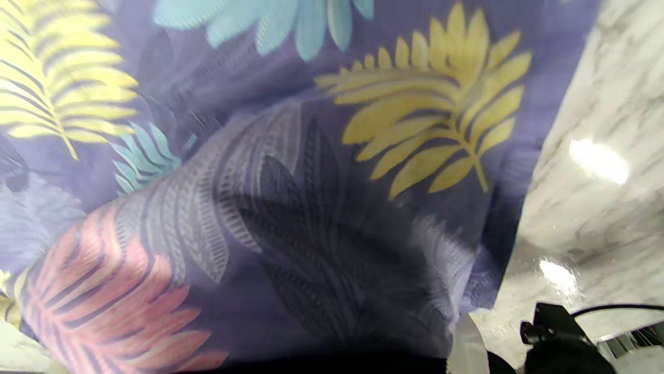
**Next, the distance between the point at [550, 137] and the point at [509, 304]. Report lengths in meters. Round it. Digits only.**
0.33

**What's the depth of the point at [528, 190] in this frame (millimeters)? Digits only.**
212

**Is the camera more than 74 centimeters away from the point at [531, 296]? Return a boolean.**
false

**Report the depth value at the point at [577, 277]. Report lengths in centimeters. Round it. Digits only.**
37

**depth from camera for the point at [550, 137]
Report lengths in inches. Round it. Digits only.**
7

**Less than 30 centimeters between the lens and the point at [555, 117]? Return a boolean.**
true

